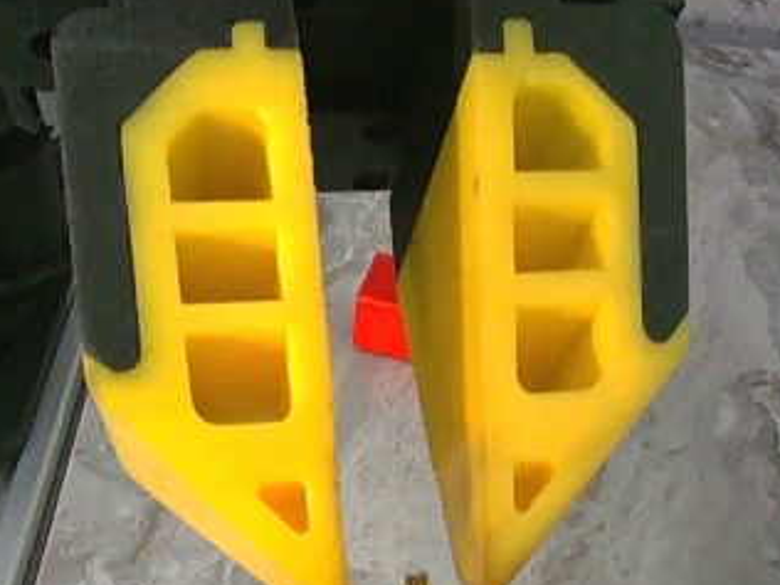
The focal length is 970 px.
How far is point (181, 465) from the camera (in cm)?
10.0
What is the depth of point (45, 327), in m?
0.374
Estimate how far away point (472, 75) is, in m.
0.109
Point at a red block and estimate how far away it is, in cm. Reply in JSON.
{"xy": [376, 327], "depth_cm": 38.2}
